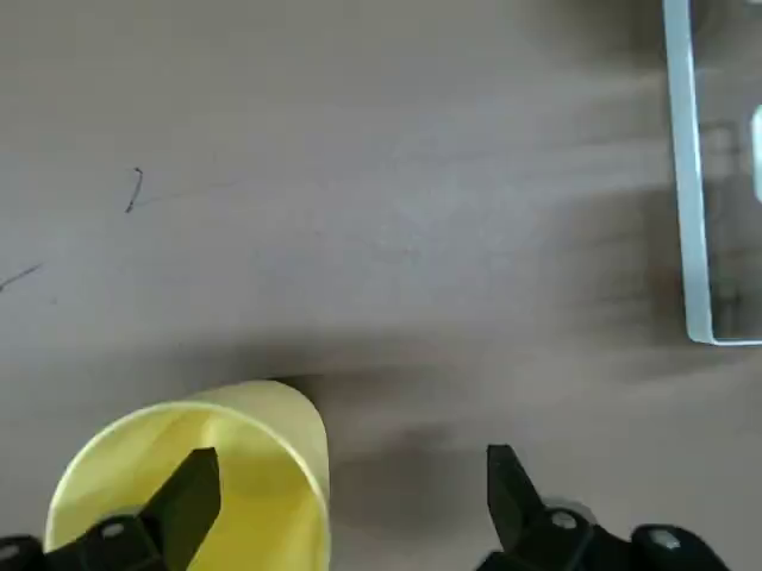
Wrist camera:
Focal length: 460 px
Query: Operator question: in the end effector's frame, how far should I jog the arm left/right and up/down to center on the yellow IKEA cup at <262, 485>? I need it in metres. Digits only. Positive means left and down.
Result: (0.044, 0.036)
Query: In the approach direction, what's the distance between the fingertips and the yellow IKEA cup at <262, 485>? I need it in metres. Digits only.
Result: 0.039
